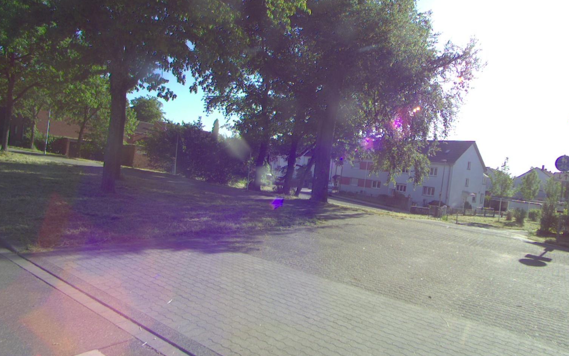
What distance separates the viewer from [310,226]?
418 inches

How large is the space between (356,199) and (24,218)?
45.5 m

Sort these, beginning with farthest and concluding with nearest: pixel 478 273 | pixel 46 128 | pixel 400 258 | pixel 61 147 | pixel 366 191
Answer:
pixel 366 191, pixel 46 128, pixel 61 147, pixel 400 258, pixel 478 273

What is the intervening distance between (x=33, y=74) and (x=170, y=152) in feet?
29.7

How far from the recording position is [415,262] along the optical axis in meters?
7.46

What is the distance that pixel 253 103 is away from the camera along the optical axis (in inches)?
1208

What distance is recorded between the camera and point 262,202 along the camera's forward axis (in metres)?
15.8

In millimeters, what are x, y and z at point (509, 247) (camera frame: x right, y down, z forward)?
(6909, 2045, 10969)

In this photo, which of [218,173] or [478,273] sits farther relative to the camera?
[218,173]

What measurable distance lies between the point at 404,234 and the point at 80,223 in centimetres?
853

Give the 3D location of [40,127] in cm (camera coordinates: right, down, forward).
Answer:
(-3046, -610, 4877)

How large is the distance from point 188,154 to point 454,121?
19.6 metres

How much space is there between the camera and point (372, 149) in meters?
25.0

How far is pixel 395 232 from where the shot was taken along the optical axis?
1157 cm

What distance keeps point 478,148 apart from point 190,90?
5108 cm

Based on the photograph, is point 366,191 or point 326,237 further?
point 366,191

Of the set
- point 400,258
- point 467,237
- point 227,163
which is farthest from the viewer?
point 227,163

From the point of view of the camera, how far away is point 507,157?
36.5 m

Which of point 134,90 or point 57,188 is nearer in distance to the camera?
point 57,188

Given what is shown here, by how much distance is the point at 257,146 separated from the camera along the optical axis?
86.9 ft

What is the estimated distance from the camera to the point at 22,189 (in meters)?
9.94

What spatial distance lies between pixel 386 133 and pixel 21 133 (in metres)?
46.7

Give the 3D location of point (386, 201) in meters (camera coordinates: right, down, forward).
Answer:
(12.20, 2.75, 43.50)
